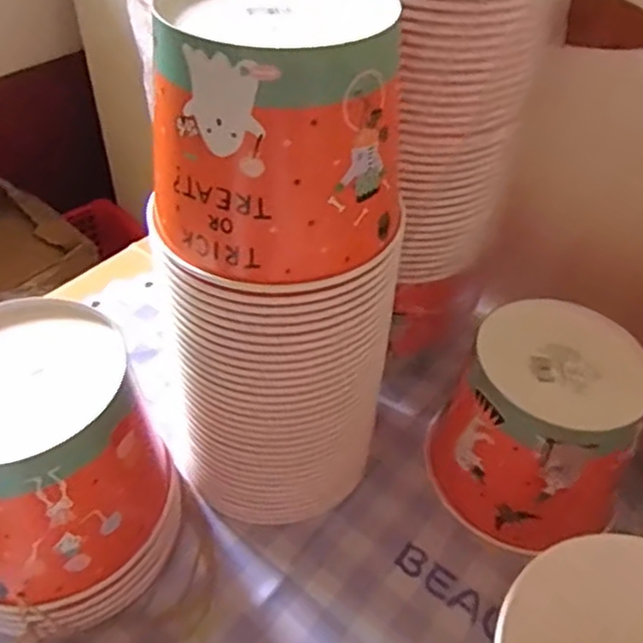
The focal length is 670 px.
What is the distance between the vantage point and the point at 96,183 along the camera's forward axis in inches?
49.04

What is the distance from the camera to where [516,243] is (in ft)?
2.030

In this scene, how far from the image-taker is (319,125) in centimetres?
33.0

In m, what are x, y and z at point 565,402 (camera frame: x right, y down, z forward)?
(0.176, 0.057, 0.489)

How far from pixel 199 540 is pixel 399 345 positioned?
237 mm

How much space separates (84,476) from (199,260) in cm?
14.4

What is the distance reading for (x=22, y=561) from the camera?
16.79 inches

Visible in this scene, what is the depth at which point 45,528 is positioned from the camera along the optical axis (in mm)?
413

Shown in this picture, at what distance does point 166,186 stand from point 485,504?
1.122ft

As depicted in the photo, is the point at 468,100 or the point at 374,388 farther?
the point at 374,388

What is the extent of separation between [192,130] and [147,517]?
0.280 meters

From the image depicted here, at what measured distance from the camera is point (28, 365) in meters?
0.432

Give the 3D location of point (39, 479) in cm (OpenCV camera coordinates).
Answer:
(-15.6, 8.7, 38.9)

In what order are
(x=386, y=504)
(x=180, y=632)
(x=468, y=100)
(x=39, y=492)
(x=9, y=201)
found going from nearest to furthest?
(x=39, y=492) < (x=468, y=100) < (x=180, y=632) < (x=386, y=504) < (x=9, y=201)

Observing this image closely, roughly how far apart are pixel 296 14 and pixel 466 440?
33.2cm

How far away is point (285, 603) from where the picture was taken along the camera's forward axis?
1.675ft

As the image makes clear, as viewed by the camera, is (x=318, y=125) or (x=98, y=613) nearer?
(x=318, y=125)

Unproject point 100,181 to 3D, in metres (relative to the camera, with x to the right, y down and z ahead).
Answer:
(-0.413, -0.263, 1.249)

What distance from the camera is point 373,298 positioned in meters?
0.469

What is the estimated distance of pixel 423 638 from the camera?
1.651 ft

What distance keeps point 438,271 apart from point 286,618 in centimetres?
28.4

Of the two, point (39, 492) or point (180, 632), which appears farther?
point (180, 632)

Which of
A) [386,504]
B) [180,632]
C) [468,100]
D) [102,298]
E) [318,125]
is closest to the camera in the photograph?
[318,125]
